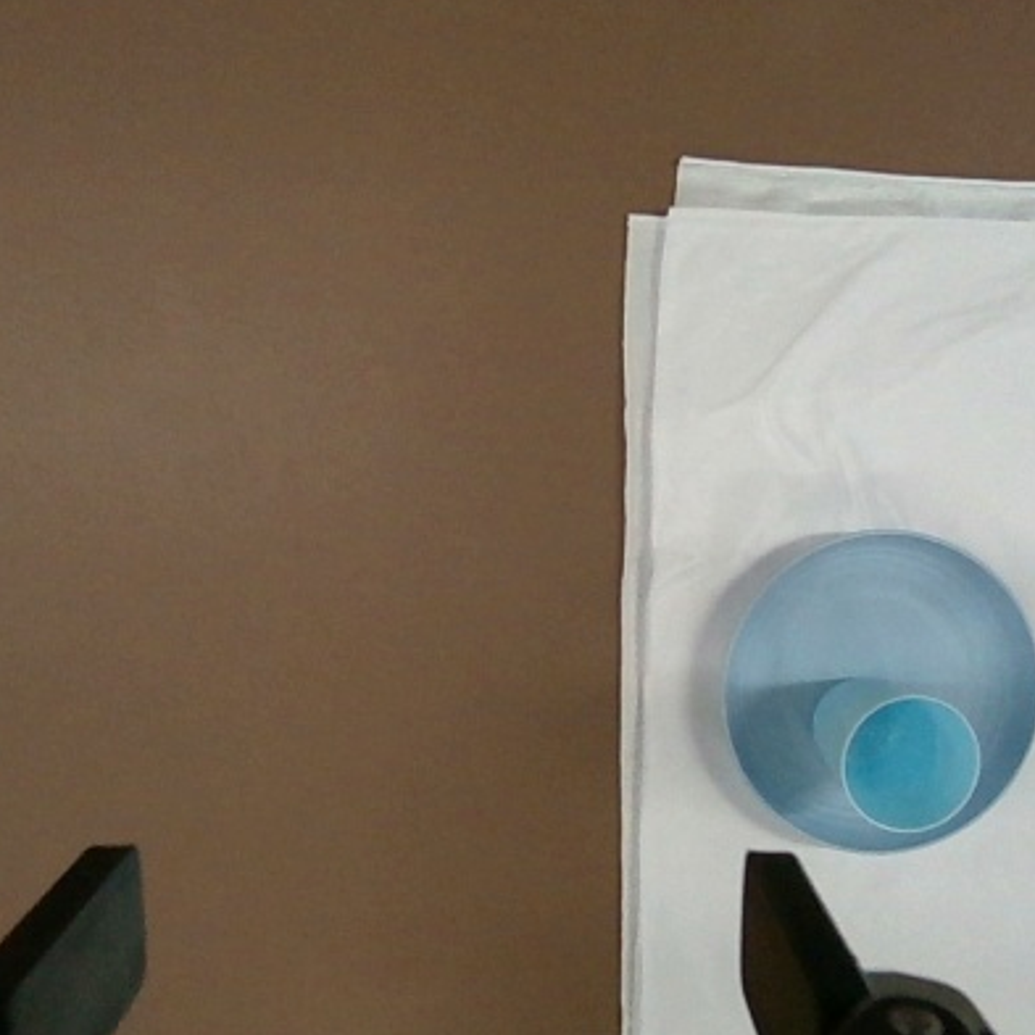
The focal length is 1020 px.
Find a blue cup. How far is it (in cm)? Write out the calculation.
Pixel: (907, 757)
Edge pixels: (811, 728), (975, 787)
Size in the image = sqrt((975 - 811)^2 + (787 - 728)^2) = 174 px
True size: about 9.4 cm
Distance = focal length * true size / size in the image = 1020 * 9.4 / 174 = 55.1 cm
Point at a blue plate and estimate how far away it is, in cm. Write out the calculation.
Pixel: (886, 633)
Edge pixels: (880, 533), (880, 851)
Size in the image = 851 - 533 = 318 px
True size: about 19.8 cm
Distance = focal length * true size / size in the image = 1020 * 19.8 / 318 = 63.5 cm
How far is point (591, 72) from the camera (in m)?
0.62
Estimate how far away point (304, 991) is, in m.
0.64
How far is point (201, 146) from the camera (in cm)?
61.3
